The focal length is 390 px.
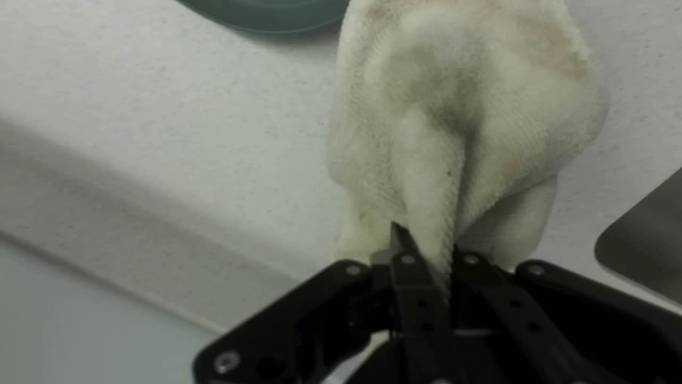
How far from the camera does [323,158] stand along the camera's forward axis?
1.227ft

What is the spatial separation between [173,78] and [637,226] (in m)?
0.436

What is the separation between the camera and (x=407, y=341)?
8.4 cm

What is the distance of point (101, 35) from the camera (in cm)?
35.1

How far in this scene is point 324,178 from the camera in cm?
38.8

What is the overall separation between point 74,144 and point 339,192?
0.303 meters

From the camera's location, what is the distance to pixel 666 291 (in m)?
0.376

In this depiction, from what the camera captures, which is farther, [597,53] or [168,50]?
[168,50]

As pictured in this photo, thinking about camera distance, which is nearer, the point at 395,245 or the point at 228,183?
the point at 395,245

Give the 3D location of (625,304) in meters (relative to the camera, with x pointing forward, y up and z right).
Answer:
(0.102, -0.029, 0.074)

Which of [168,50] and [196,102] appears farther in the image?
[196,102]

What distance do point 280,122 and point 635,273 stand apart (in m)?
0.364

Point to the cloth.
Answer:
(479, 96)

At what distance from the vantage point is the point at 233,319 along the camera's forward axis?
1.809ft

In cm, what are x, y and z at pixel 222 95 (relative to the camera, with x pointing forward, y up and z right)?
(35.9, 9.0, -11.0)

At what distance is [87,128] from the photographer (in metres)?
0.418

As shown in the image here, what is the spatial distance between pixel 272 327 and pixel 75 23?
38.5 cm

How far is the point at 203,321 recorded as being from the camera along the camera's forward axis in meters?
0.566

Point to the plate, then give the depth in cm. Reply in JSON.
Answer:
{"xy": [277, 16], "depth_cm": 30.0}
